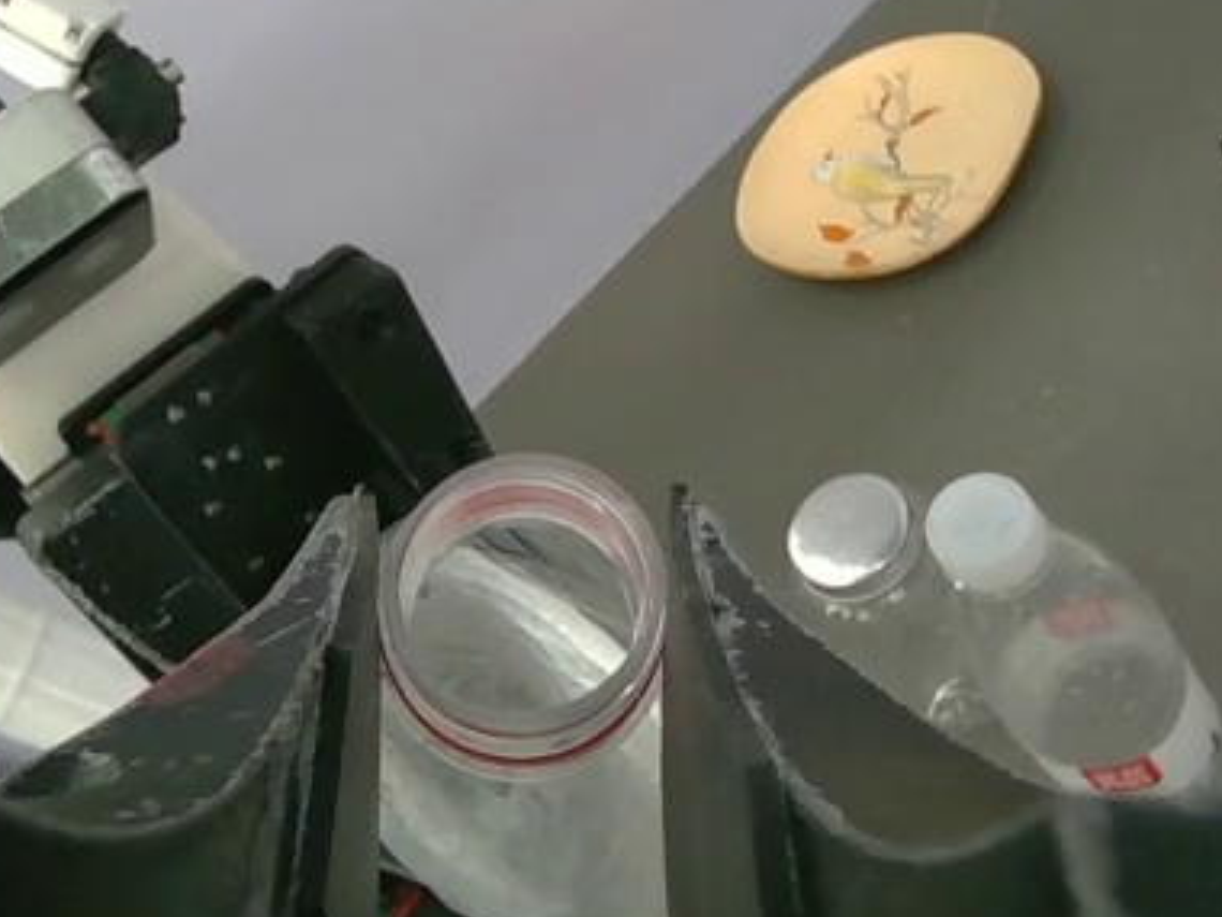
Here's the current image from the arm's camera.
1. Does the right side of the frame lie nearer to the tan plate @ <889, 159> than the left side does?
yes
2. Is the white cap @ <985, 522> closer to the right or left edge of the photo?
right
